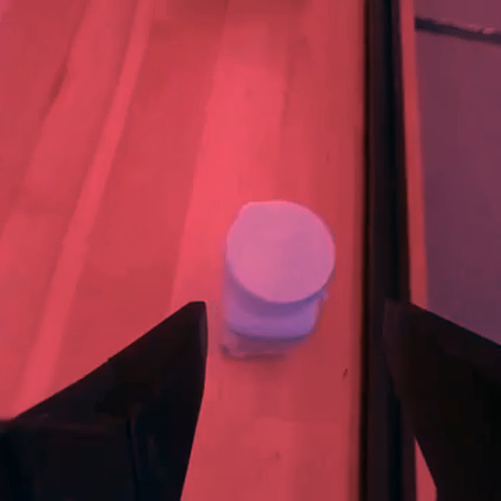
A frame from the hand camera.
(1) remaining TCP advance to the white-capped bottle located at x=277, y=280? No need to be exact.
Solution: approx. 0.05 m
